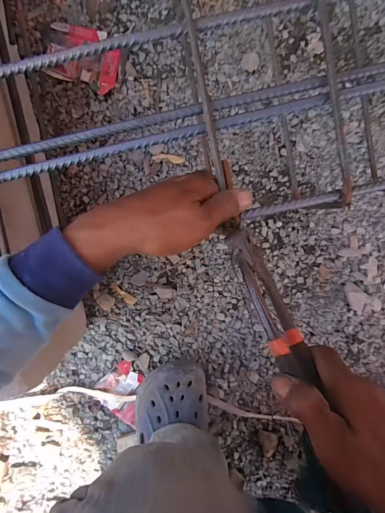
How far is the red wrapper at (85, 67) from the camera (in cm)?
45.5
